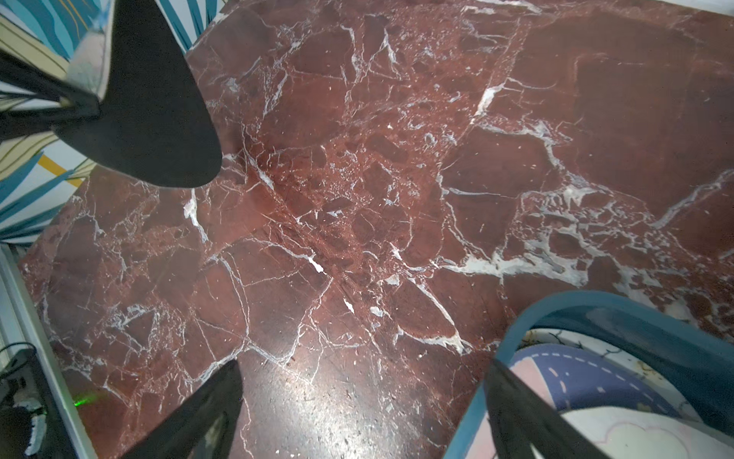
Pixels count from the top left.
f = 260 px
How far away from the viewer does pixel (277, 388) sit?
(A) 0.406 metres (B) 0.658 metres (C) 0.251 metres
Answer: (C) 0.251 metres
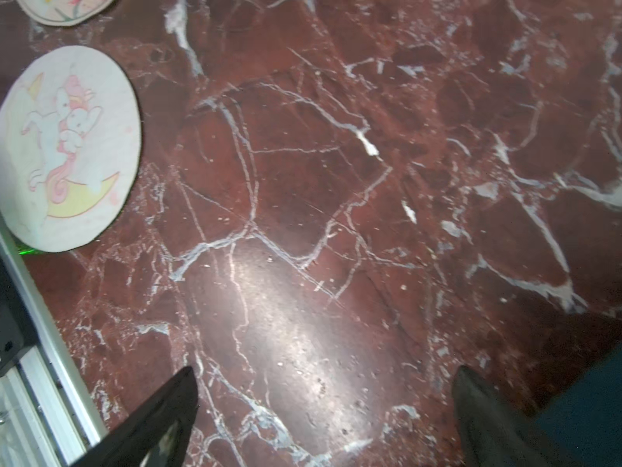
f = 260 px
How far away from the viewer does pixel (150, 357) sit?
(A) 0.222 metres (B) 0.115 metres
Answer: (A) 0.222 metres
